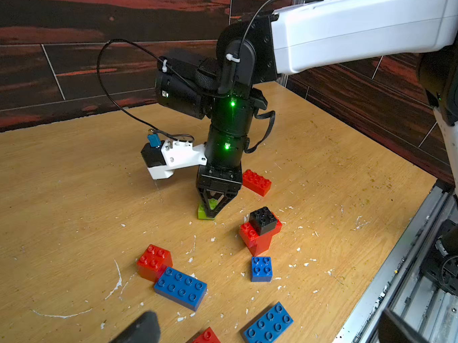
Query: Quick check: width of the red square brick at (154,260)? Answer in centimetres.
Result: 3.7
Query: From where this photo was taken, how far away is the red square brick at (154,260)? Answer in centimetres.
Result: 30.6
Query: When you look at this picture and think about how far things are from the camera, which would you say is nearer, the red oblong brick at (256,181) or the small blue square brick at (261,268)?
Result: small blue square brick
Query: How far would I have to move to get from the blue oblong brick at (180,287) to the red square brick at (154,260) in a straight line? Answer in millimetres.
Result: 49
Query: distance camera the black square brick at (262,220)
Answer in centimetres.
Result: 33.7
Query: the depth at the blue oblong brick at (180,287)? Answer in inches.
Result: 12.1
